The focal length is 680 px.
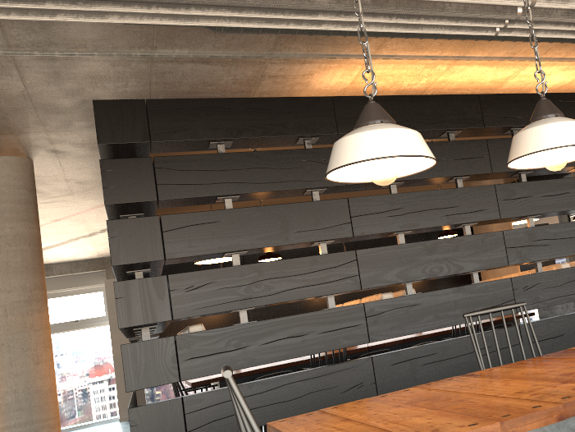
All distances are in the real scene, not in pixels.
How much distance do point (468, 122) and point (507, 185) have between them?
60cm

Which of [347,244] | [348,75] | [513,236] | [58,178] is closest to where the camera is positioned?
[513,236]

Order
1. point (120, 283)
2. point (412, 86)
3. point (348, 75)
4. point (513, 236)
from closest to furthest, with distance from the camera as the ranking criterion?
point (120, 283), point (513, 236), point (348, 75), point (412, 86)

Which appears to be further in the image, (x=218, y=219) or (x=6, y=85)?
(x=6, y=85)

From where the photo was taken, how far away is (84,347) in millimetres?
15182

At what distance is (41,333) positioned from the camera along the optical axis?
7.25 metres

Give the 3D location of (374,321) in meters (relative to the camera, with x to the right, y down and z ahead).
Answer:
(0.60, 0.76, 5.01)

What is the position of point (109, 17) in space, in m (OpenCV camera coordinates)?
(-0.80, -0.95, 3.78)

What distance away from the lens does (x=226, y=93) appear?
6.12 metres

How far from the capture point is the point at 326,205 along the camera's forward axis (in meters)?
5.11

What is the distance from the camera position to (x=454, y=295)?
515 centimetres

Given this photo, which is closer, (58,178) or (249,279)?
(249,279)

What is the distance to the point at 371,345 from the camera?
16.5ft

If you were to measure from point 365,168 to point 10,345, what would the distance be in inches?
215

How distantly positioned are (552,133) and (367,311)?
2958 mm

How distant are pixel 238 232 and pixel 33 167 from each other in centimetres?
335

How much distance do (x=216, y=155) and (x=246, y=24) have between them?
131cm

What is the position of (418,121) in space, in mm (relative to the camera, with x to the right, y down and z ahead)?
(981, -738, 5349)

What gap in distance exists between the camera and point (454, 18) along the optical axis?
3.98 meters

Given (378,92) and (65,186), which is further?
(65,186)

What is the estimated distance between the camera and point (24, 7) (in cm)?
362

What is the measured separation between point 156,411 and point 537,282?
2.84 m

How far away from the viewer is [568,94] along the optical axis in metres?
5.66
